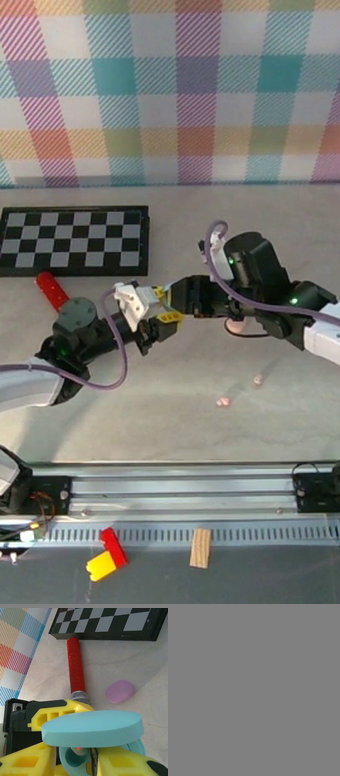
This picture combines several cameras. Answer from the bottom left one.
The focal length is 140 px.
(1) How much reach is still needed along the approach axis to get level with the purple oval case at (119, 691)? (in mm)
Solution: around 197 mm
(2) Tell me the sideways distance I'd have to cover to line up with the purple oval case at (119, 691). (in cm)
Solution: 10 cm right
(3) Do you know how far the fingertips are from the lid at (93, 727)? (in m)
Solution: around 0.03 m
